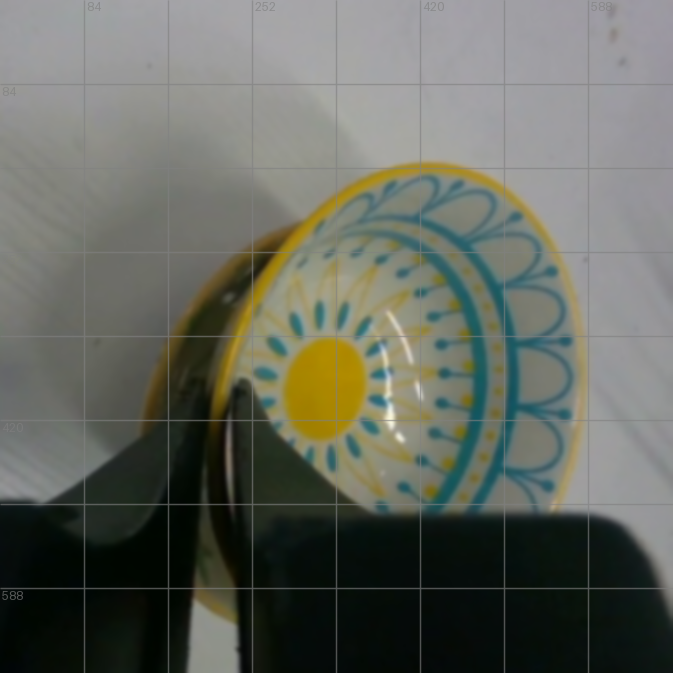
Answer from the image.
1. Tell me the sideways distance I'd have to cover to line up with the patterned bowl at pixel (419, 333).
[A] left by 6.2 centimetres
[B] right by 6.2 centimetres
[B]
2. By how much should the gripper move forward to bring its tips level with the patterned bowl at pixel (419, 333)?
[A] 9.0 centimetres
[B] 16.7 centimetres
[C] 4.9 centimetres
[C]
